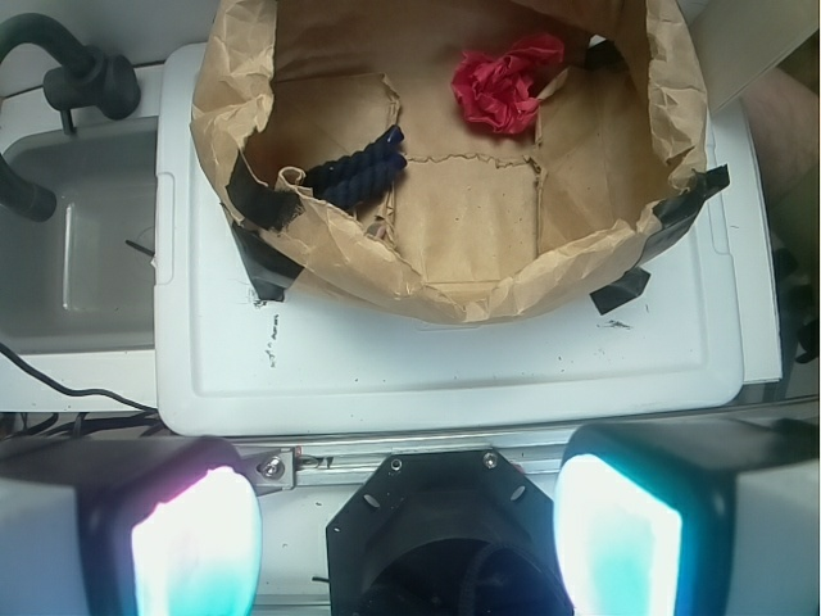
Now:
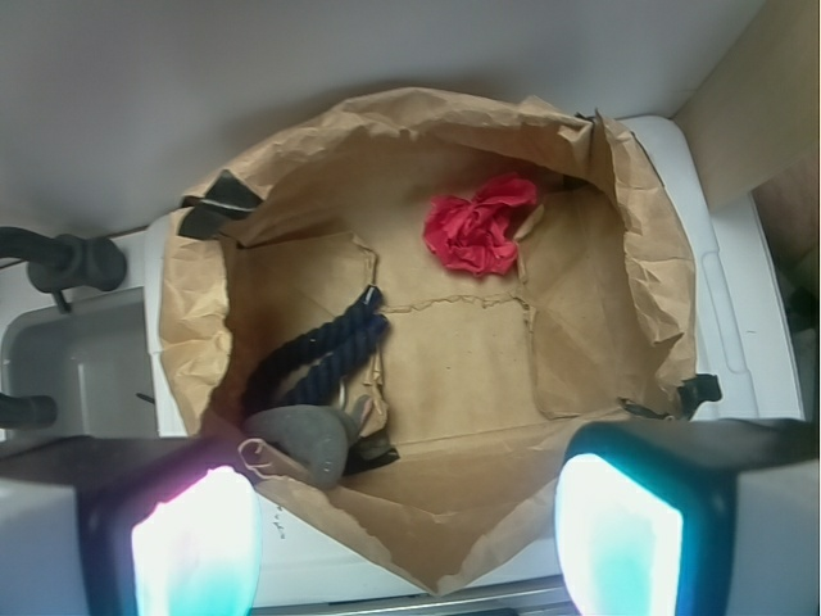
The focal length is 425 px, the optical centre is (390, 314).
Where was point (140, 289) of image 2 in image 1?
[153, 118]
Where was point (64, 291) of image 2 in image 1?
[73, 112]
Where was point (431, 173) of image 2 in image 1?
[465, 32]
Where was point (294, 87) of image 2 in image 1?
out of view
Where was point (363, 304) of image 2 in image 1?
[385, 141]
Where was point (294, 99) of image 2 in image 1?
out of view
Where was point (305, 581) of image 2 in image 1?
[291, 411]
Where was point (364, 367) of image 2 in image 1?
[379, 202]
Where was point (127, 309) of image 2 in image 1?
[134, 141]
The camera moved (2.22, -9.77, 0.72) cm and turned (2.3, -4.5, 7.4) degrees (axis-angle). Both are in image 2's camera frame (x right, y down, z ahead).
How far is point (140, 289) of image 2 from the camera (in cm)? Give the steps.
Same point in image 1: (153, 118)
Lens distortion: too large to triangulate
Depth by eye ≈ 33.5 cm
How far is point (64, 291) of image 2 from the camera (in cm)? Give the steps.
Same point in image 1: (73, 112)
Lens distortion: too large to triangulate
Depth by eye ≈ 34.1 cm
